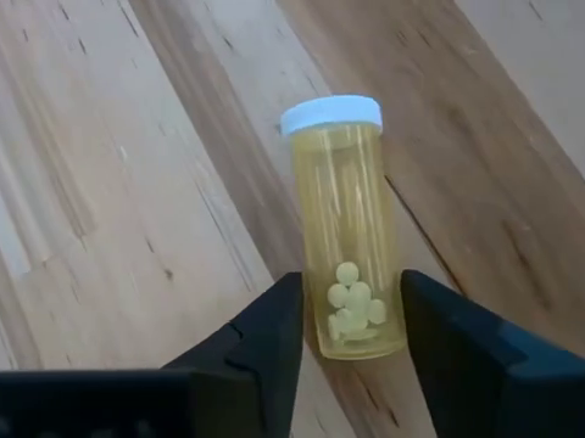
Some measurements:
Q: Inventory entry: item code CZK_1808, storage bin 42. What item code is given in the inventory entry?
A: CZK_1808
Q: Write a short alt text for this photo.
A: A capped amber pill bottle lies on a wooden surface between two black gripper fingers.
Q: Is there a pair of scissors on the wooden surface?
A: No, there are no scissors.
Q: Camera distance of the surface at (345, 174) (cm)? Digits only.
A: 9.8
Q: which one is more distant the yellow bottle at (345, 274) or the surface at (48, 323)
A: surface at (48, 323)
Q: Find the depth of the surface at (378, 78). Use cm. Digits only.
A: 11.1
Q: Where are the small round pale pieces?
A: They are inside the see-through container, gathered at its bottom end.
